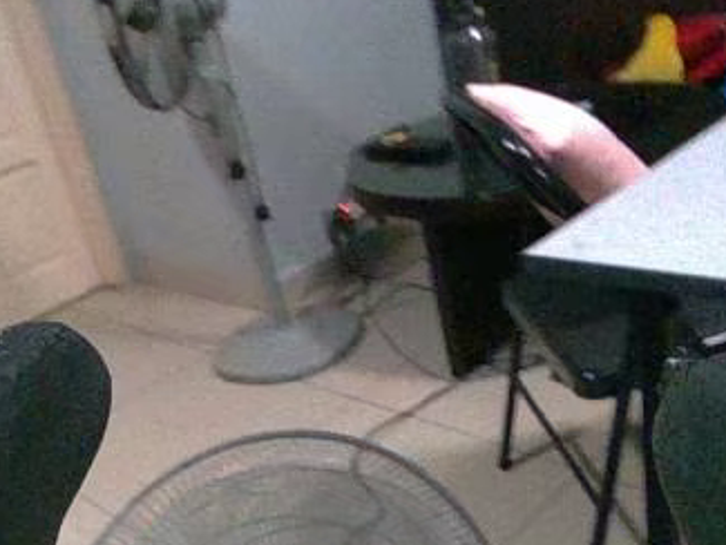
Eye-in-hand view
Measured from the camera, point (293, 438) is 0.855 m away.
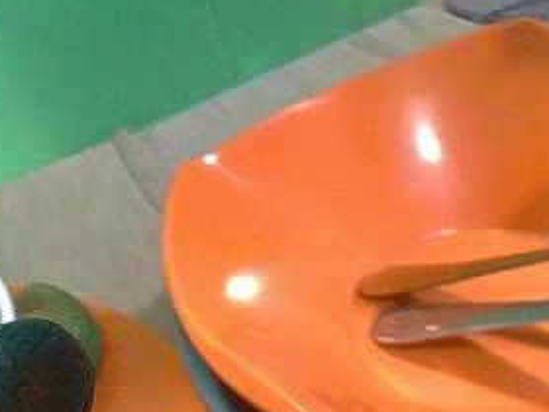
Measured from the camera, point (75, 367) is 0.097 m away.
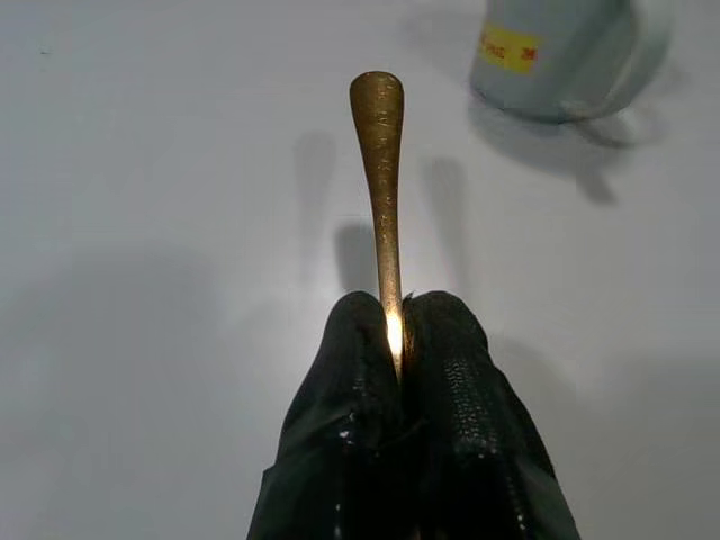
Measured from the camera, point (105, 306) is 0.163 m away.
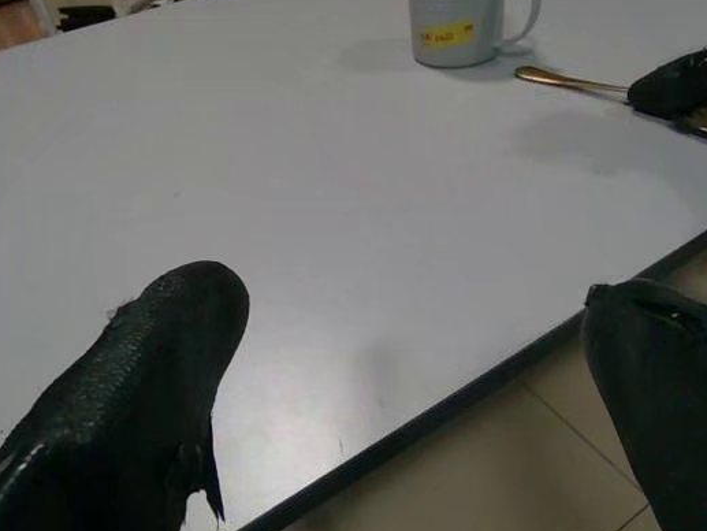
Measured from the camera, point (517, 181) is 0.330 m away.
